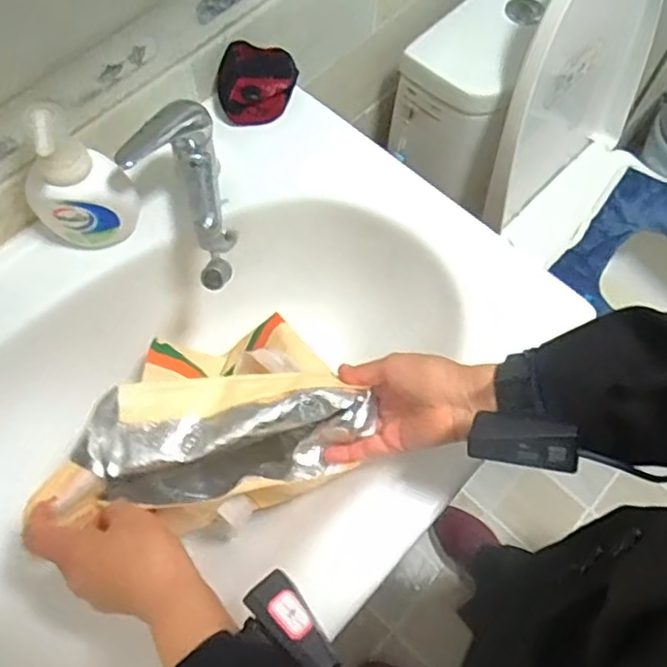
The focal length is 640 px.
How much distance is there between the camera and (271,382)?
553mm

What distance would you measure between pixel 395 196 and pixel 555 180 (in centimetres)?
67.2

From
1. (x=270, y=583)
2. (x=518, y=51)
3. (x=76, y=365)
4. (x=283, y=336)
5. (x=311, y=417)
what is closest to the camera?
(x=270, y=583)

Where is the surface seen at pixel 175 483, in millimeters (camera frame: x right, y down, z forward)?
(-161, 153, 656)

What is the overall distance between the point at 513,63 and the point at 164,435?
70.4cm

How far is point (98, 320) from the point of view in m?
0.706

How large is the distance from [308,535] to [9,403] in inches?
13.56

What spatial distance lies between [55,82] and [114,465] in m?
0.351

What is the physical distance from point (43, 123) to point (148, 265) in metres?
0.214

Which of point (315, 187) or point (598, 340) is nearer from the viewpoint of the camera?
point (598, 340)

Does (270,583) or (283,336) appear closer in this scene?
(270,583)

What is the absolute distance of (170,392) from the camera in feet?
1.831

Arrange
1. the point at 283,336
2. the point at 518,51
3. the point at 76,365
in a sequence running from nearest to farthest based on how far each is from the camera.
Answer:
the point at 283,336 < the point at 76,365 < the point at 518,51

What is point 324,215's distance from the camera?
0.691 meters

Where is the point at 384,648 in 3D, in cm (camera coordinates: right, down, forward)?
(9.8, 60.7, 124.1)

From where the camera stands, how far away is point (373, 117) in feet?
3.479

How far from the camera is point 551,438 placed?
421 mm

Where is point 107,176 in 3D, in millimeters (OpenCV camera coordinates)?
(-204, -141, 579)

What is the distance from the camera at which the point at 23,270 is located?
0.659 meters

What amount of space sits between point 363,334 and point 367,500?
0.941 ft

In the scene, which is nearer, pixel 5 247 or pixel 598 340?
pixel 598 340

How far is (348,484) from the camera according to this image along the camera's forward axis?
57.7 centimetres

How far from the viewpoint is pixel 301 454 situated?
556 mm
